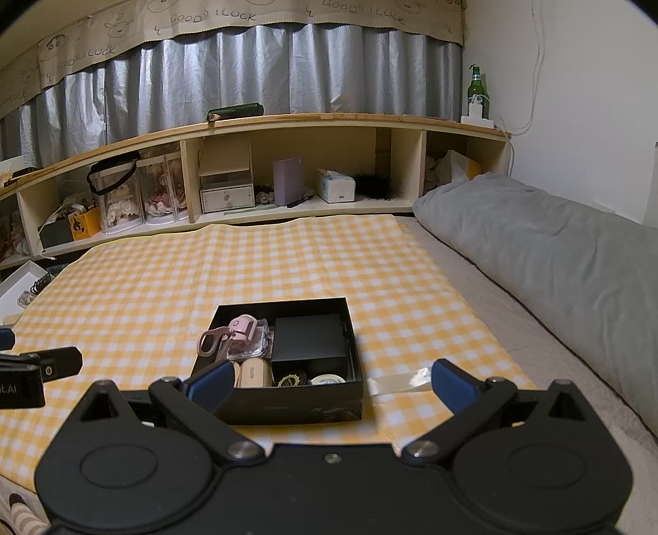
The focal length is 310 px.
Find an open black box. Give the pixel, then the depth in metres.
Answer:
(287,405), 0.314 metres

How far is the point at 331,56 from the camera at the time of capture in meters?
0.91

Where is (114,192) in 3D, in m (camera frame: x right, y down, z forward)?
(-0.708, -0.296, 0.764)

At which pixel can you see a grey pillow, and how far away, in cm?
(554, 255), 47.7 cm

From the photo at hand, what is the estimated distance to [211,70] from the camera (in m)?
0.84

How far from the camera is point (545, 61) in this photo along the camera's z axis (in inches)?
22.99

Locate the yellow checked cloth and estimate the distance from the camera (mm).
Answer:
(205,268), 638 mm

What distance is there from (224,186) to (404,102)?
747mm

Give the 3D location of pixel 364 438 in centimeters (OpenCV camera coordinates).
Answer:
(3.3, 17.3, 31.4)

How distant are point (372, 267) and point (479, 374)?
0.34 metres

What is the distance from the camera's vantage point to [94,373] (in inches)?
14.37

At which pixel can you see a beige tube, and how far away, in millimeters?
(255,372), 359 millimeters

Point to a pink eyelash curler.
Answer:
(230,333)

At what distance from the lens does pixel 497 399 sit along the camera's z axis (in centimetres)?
7.3

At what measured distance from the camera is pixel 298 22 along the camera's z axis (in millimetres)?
809

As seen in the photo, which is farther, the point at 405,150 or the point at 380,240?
the point at 405,150

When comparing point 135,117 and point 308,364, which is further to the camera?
point 135,117

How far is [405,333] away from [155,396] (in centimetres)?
44.4

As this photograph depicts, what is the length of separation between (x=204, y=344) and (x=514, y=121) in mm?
1116

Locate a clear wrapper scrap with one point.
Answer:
[399,380]

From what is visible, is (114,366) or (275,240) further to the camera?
(275,240)

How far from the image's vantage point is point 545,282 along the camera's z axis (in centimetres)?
47.3

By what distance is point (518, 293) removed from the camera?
53.5 centimetres
